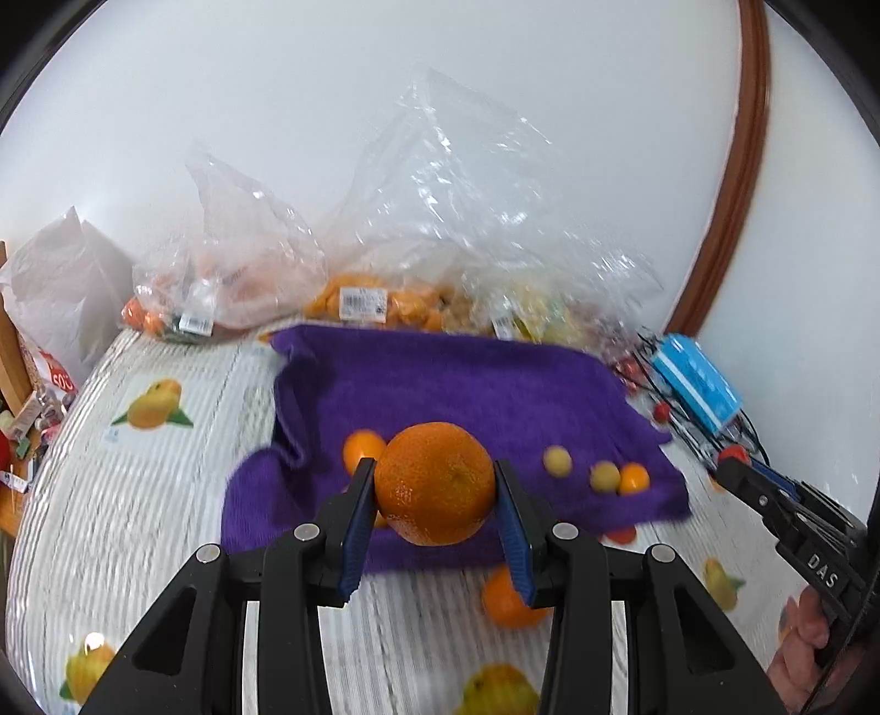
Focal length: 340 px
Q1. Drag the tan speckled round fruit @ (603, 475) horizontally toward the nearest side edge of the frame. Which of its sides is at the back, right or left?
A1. left

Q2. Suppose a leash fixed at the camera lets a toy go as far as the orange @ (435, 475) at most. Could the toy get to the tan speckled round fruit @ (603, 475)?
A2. no

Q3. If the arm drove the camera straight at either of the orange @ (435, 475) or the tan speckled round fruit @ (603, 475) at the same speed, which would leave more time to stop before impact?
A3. the tan speckled round fruit

